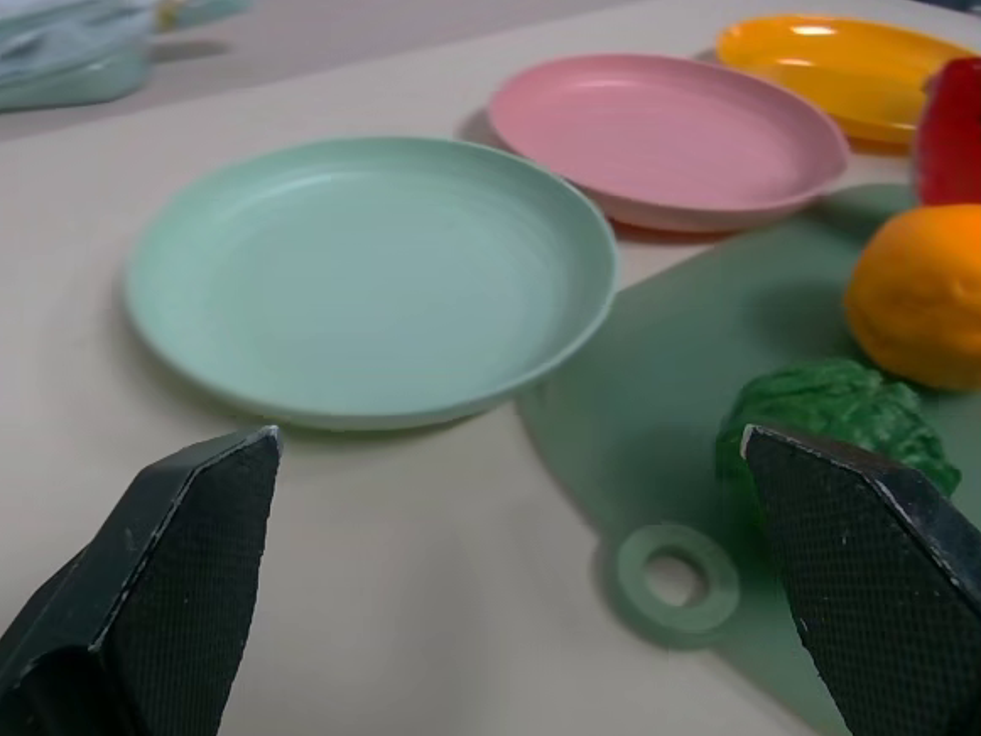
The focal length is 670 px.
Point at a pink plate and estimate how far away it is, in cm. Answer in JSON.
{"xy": [669, 137], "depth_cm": 39.0}
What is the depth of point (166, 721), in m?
0.065
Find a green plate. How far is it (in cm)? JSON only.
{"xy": [367, 279], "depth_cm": 28.8}
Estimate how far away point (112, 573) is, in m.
0.062
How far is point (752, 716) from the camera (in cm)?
16.6
